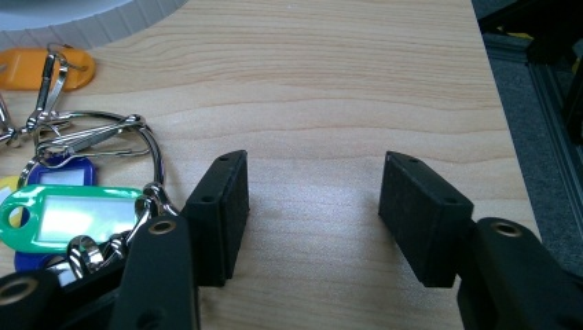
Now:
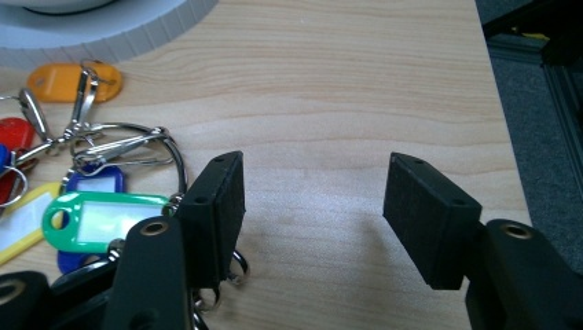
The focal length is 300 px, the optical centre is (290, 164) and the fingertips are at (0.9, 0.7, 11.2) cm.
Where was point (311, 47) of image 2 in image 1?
[299, 33]
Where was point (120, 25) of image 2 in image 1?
[92, 7]
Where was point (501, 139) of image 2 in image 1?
[499, 127]
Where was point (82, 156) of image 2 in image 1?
[46, 145]
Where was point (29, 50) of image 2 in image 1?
out of view
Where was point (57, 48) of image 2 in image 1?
[21, 31]
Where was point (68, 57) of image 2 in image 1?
[34, 41]
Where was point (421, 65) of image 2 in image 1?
[414, 51]
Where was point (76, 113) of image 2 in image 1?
[41, 100]
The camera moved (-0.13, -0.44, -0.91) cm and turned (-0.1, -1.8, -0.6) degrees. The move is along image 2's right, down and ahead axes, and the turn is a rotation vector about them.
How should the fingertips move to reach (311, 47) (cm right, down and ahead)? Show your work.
Same point in image 1: (299, 33)
Lens distortion: small
Corrected for the turn = (299, 33) rotated by (0.1, 1.8, 0.6) degrees = (310, 32)
Parallax in y = 32 - 47 = -15 px
Pixels from centre = 32 - 164 = -132 px
Depth = (focal length × move down - pixels from centre × move ahead) / parallax = (300 × (-0.44) - (-132) × (-0.91)) / (-15) = (-132 - 120.12) / (-15) = -252.12 / (-15) = 16.8 cm
Right of the camera = (x - centre x) × depth / focal length = (311 - 290) × 16.8 / 300 = 1.2 cm
Down from the camera = (y - centre y) × depth / focal length = (47 - 164) × 16.8 / 300 = -6.6 cm
From the fingertips = (right, down, depth) - fingertips = (1.2, -6.6, 16.8) - (0.9, 0.7, 11.2) = (0.3, -7.3, 5.6) cm
Would the fingertips close on that exact spot? no
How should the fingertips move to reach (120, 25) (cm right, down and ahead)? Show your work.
Same point in image 1: (92, 7)
Lens distortion: small
Corrected for the turn = (92, 7) rotated by (0.1, 1.8, 0.6) degrees = (107, 7)
Parallax in y = 7 - 25 = -18 px
Pixels from centre = 7 - 164 = -157 px
Depth = (focal length × move down - pixels from centre × move ahead) / parallax = (300 × (-0.44) - (-157) × (-0.91)) / (-18) = (-132 - 142.87) / (-18) = -274.87 / (-18) = 15.3 cm
Right of the camera ≈ -8.8 cm
Down from the camera ≈ -7.2 cm
From the fingertips = (right, down, depth) - fingertips = (-8.8, -7.2, 15.3) - (0.9, 0.7, 11.2) = (-9.7, -7.9, 4.1) cm
Would the fingertips close on that exact spot? no
